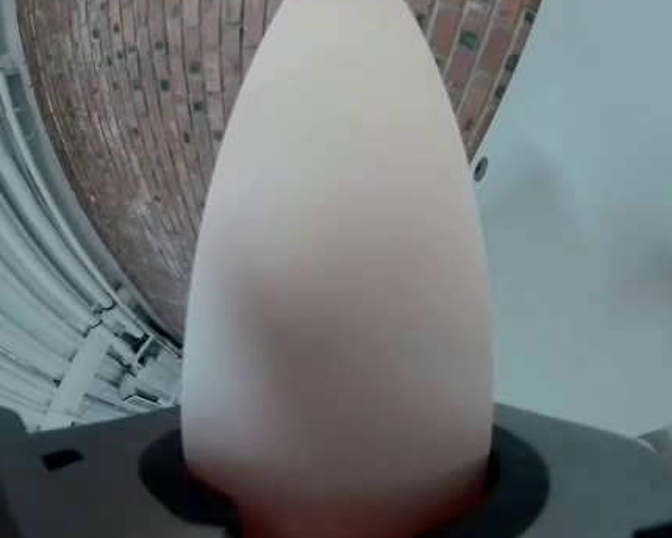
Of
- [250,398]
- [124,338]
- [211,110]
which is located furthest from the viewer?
[124,338]

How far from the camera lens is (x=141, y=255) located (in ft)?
3.86

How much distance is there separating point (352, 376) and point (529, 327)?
15.75 inches

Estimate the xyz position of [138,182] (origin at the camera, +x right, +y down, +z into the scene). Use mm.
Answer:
(-815, -364, 781)

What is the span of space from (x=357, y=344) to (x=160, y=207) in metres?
1.14

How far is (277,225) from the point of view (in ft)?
0.26

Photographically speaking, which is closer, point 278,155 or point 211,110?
point 278,155

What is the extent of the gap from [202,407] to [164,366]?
2866 millimetres

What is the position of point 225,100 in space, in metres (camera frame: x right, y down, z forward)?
(-0.298, -0.458, 0.534)

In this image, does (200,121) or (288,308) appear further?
(200,121)

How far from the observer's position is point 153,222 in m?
0.94

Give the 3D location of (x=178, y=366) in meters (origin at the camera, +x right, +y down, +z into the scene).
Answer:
(-1.832, 1.128, 2.334)

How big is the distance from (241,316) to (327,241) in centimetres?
3.8

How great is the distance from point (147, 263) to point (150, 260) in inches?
2.52

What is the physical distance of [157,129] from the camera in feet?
1.99

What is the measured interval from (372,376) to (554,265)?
391mm

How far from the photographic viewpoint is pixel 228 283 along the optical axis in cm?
7.5

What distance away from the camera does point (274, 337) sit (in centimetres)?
7.2

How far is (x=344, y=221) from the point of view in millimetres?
80

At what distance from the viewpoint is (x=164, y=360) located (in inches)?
81.42

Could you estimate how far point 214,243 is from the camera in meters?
0.08

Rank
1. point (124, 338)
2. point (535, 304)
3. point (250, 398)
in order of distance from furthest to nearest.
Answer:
1. point (124, 338)
2. point (535, 304)
3. point (250, 398)

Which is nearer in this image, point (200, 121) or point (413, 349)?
point (413, 349)
